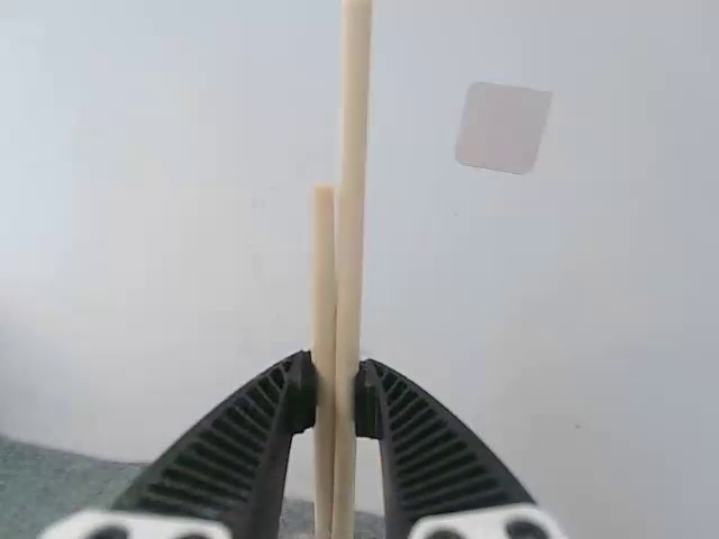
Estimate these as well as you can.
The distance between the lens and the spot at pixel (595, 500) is 45.7 cm.
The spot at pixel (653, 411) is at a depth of 42.1 cm.
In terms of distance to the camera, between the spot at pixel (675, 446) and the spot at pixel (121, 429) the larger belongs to the spot at pixel (121, 429).
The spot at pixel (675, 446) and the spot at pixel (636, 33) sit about 32.9 cm from each other.
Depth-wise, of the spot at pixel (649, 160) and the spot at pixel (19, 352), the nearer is the spot at pixel (649, 160).
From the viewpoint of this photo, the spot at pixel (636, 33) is 34.1 cm away.
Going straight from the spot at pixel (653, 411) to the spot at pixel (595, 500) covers 10.1 cm.
